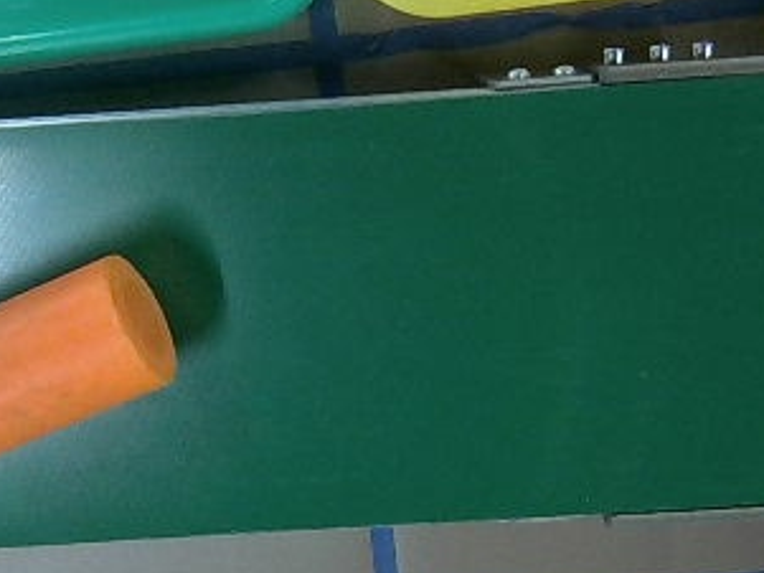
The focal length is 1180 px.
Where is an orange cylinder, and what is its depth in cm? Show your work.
Position in the image: (79, 343)
Opposite edges: (5, 301), (57, 428)
Size in the image = sqrt((57 - 5)^2 + (428 - 301)^2) = 137 px
True size: about 4.4 cm
Distance from the camera = focal length * true size / size in the image = 1180 * 4.4 / 137 = 37.9 cm
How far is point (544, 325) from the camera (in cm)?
40.2
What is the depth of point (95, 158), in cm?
38.7
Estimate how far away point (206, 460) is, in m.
0.42
